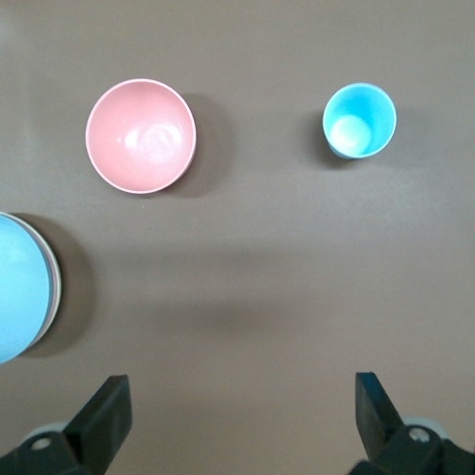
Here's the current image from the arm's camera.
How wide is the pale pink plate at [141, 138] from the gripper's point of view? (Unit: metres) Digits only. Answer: 0.132
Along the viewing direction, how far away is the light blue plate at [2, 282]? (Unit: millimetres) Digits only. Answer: 511
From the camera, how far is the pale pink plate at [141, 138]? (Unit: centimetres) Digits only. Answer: 49.3
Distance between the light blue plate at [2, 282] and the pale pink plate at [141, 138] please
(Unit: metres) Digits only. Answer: 0.271
